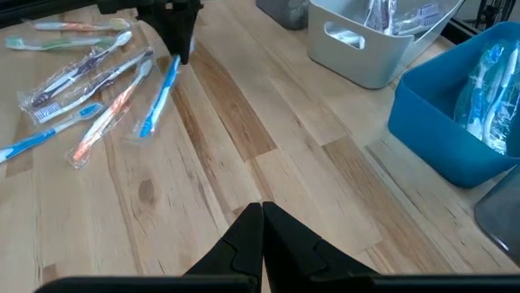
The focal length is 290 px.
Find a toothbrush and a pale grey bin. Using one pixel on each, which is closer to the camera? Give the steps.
Toothbrush: pixel (67, 79), depth: about 41.2 cm
Pale grey bin: pixel (371, 66), depth: about 34.9 cm
Compare the depths: 34.9 < 41.2
Closer: pale grey bin
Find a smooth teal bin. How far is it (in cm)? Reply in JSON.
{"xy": [467, 162], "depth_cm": 26.7}
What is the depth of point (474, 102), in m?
0.313
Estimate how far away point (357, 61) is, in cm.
35.9
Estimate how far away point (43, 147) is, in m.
0.352
